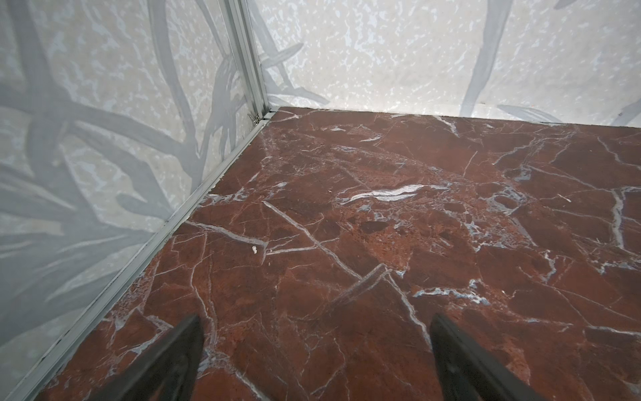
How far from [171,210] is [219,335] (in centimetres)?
22.8

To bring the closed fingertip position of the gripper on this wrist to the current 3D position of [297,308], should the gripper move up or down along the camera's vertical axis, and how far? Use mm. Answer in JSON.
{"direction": "down", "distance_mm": 32}

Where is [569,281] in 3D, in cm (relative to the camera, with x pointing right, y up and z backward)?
(19.9, -6.1, -17.9)

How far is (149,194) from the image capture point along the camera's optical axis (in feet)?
0.978

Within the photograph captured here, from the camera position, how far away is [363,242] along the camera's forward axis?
0.719 feet

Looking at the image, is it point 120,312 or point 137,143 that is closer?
point 120,312

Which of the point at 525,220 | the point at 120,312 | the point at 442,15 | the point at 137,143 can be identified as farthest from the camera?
the point at 442,15

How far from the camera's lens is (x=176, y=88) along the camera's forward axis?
12.36 inches

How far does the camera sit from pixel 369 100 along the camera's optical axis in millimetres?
422

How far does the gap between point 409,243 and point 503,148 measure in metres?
0.205

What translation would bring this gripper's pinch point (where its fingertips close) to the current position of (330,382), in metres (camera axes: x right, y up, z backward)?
(0.008, -0.062, -0.055)

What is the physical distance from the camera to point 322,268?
204 millimetres

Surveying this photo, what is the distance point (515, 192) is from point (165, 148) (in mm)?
435

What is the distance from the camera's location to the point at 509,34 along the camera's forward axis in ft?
1.020

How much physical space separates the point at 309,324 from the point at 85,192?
0.263m

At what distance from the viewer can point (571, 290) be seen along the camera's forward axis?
17.5cm

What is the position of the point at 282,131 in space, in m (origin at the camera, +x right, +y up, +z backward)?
(-0.061, 0.106, -0.374)

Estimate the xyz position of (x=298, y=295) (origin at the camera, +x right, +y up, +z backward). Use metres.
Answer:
(-0.017, -0.075, -0.189)

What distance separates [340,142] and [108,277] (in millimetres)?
334

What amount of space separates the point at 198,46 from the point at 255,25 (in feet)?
0.371

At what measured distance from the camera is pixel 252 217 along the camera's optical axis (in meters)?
0.253

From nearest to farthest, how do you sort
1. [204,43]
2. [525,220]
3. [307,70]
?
[525,220], [204,43], [307,70]

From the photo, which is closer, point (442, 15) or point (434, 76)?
point (442, 15)

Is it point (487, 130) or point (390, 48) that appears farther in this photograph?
point (390, 48)

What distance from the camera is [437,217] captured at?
231 mm

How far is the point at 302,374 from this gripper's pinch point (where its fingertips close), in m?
0.085

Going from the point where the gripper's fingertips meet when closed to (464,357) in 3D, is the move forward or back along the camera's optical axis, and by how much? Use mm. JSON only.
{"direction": "back", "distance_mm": 22}
